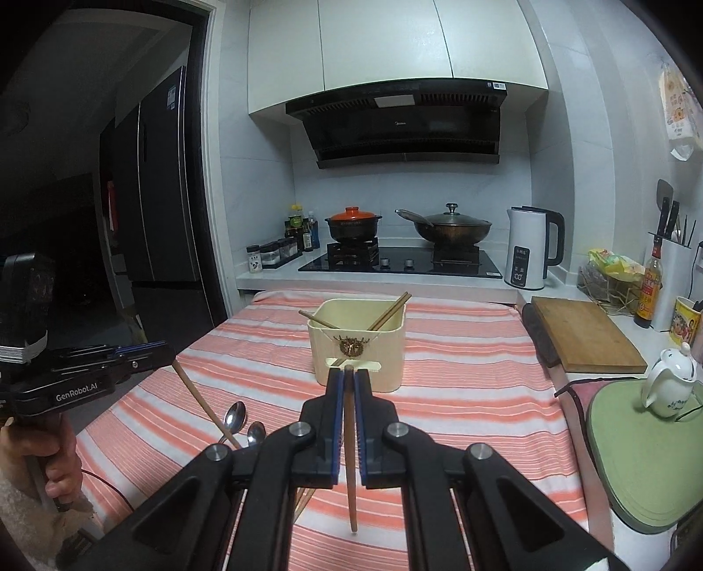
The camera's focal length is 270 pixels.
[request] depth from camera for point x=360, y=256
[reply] 1109 millimeters
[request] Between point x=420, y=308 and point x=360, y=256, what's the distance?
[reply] 437 millimeters
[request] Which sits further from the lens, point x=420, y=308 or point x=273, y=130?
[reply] Point x=273, y=130
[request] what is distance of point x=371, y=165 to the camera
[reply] 1248 millimeters
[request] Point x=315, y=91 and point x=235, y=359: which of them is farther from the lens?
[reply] Point x=315, y=91
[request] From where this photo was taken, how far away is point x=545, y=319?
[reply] 476 millimeters
